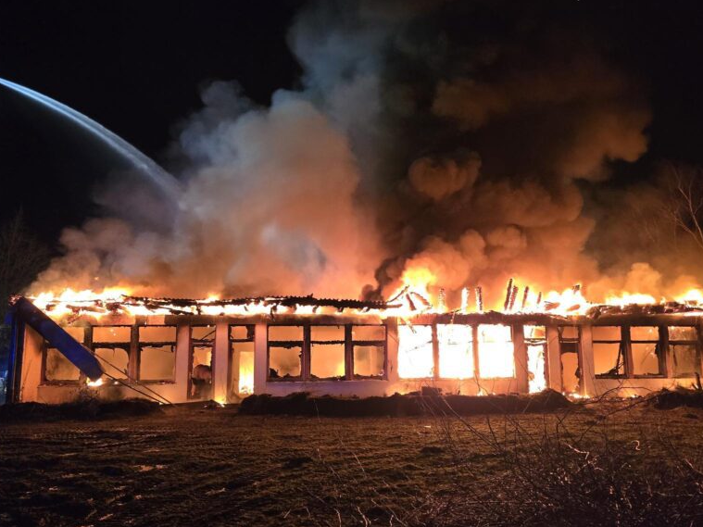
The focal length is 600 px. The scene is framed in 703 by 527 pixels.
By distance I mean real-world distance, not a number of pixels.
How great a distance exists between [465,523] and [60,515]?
496cm

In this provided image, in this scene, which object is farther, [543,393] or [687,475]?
[543,393]

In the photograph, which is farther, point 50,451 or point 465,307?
point 465,307

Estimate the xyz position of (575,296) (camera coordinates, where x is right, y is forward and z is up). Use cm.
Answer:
(767, 2059, -114)

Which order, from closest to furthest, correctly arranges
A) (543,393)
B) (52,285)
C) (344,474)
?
(344,474), (543,393), (52,285)

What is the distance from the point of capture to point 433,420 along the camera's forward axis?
553 inches

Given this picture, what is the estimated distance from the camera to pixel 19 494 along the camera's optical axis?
8254 millimetres

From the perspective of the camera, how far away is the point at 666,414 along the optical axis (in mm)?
15001

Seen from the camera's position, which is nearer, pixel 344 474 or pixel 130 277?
pixel 344 474

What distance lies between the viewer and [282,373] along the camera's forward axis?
21.7 meters

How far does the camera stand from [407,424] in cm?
1385

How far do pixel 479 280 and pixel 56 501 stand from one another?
22.6 meters

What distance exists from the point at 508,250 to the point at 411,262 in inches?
220

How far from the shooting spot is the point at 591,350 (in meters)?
21.3

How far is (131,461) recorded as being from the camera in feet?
32.7

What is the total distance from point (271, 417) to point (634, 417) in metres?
8.90

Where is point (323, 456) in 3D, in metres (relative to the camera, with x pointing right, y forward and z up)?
(-0.47, 10.29, -3.28)

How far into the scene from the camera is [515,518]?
20.7 feet

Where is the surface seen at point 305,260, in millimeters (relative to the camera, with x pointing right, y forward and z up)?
(-1983, 25924, 116)

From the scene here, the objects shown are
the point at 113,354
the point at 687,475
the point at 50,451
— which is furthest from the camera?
the point at 113,354

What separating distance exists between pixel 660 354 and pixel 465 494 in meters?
17.6

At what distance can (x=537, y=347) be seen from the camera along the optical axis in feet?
72.9

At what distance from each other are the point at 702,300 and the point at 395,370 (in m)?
11.3
